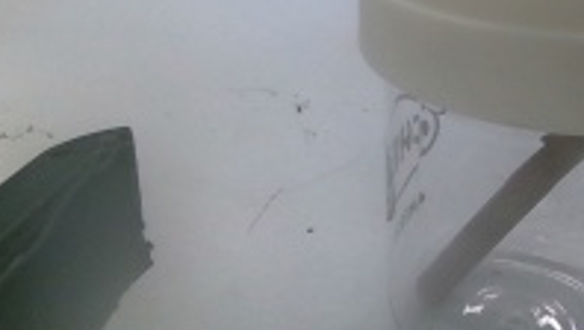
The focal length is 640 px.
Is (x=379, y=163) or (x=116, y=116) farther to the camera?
(x=116, y=116)

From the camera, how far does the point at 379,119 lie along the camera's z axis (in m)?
0.281

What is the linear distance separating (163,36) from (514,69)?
1.016 ft

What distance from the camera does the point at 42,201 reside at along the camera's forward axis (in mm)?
70

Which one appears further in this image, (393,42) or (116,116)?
(116,116)

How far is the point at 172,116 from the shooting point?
0.295 m

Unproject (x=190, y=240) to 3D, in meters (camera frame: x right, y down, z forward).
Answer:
(-0.033, 0.024, 0.221)

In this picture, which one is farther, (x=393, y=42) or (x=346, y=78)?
(x=346, y=78)

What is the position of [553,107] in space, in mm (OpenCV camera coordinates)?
(41, -9, 96)

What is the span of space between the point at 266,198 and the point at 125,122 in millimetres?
92

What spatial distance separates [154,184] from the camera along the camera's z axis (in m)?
0.250

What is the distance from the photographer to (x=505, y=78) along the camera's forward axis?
0.098m

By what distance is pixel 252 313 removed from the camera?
19.0cm

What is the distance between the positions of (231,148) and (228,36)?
12.7 centimetres

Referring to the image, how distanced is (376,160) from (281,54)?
4.64 inches

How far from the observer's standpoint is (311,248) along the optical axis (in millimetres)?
211

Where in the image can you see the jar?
(564,257)

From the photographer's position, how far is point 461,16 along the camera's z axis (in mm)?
98
